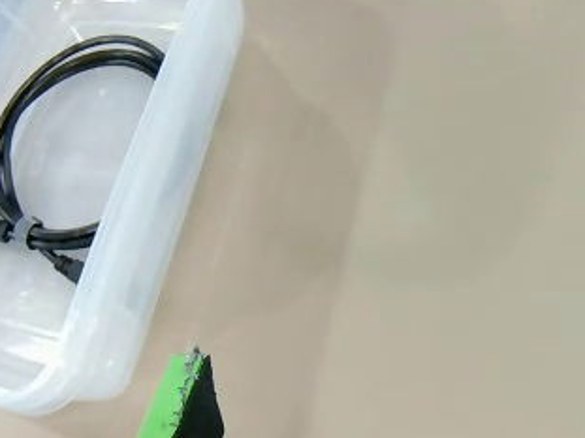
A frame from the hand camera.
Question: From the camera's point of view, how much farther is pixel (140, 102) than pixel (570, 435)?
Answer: Roughly 12.1cm.

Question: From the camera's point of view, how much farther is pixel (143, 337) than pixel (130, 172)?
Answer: Roughly 8.1cm.

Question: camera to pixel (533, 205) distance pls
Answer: Roughly 40.6cm from the viewpoint.

